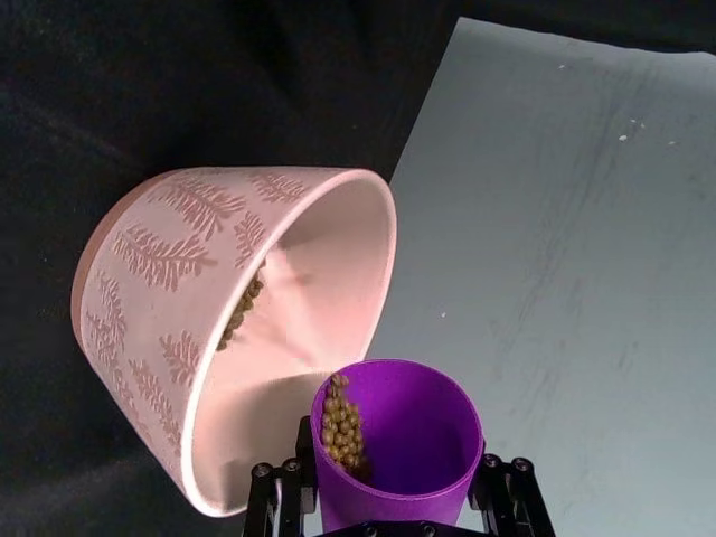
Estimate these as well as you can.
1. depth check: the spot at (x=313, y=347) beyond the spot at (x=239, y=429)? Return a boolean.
True
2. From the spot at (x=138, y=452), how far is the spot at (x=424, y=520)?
6.1 inches.
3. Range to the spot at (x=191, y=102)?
7.0 inches.
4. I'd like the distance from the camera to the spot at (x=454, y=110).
27.3 inches.
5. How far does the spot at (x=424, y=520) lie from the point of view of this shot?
5.0 inches.
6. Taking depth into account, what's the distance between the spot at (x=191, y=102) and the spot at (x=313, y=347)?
5.0 inches.
